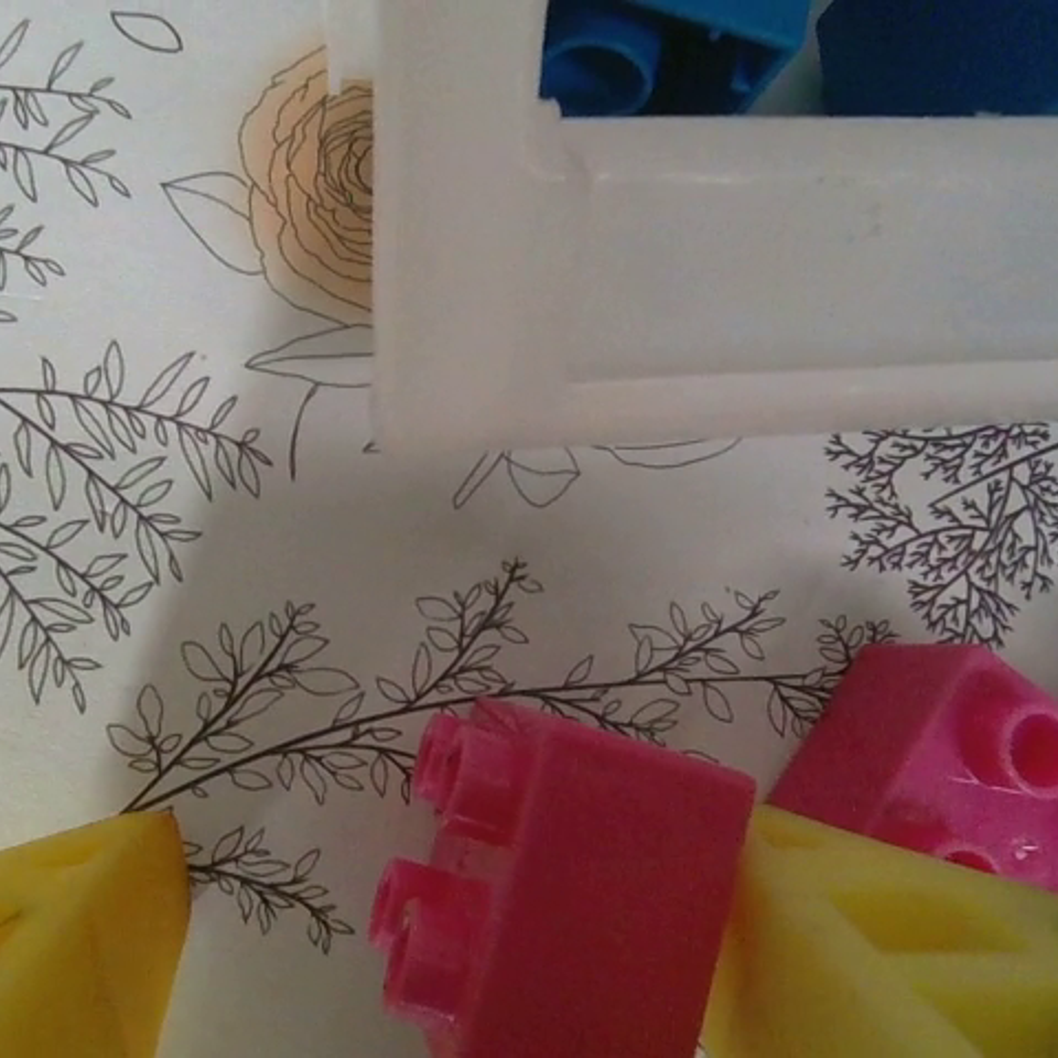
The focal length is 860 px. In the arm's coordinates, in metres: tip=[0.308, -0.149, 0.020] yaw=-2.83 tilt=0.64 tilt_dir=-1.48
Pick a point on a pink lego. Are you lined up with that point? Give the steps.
Pink lego: pixel (578, 884)
Spot straight below the gripper: (425, 844)
Gap right in the image ≈ 0.009 m
Gap up in the image ≈ 0.001 m
Image right, in the arm's axes = (cos(yaw), sin(yaw)) = (cos(-2.83), sin(-2.83)) = (-0.952, -0.307)
Image up, in the arm's axes = (-sin(yaw), cos(yaw)) = (0.307, -0.952)
Move = gap right × image right + gap up × image up = 0.009 × (-0.952, -0.307) + 0.001 × (0.307, -0.952) = (-0.008, -0.004) m
Goal = tip + move = (0.308, -0.149) + (-0.008, -0.004) = (0.300, -0.153) m
Length of the move = √((-0.008)² + (-0.004)²) = 0.009 m
Lined up (within 0.02 m)? 0.009 < 0.02, so yes
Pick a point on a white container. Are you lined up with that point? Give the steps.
White container: pixel (688, 289)
Spot straight below the gripper: (425, 844)
Gap right in the image ≈ 0.017 m
Gap up in the image ≈ 0.048 m
Image right, in the arm's axes = (cos(yaw), sin(yaw)) = (cos(-2.83), sin(-2.83)) = (-0.952, -0.307)
Image up, in the arm's axes = (-sin(yaw), cos(yaw)) = (0.307, -0.952)
Move = gap right × image right + gap up × image up = 0.017 × (-0.952, -0.307) + 0.048 × (0.307, -0.952) = (-0.001, -0.051) m
Goal = tip + move = (0.308, -0.149) + (-0.001, -0.051) = (0.307, -0.200) m
Length of the move = √((-0.001)² + (-0.051)²) = 0.051 m
Lined up (within 0.02 m)? 0.051 ≥ 0.02, so no
